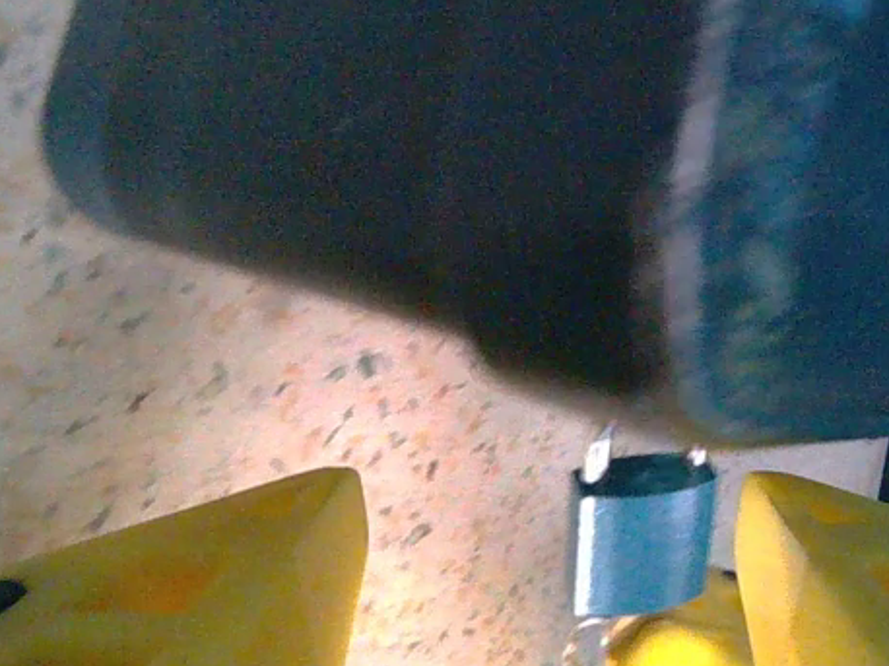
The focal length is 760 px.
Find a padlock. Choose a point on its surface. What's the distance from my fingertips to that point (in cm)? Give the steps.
Where the fingertips would meet: at (549, 509), depth ≈ 9.3 cm
Padlock: at (645, 534), depth ≈ 12.3 cm
Forward = object depth - fingertip depth = 12.3 - 9.3 = 3.0 cm
Right of the fingertips ≈ 1.6 cm
Down from the fingertips ≈ 1.5 cm
Straight-line distance = √(forward² + right² + down²) = √(3.0² + 1.6² + 1.5²) = 3.7 cm
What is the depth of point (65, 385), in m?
0.09
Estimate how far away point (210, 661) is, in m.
0.06
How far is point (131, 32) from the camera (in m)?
0.08
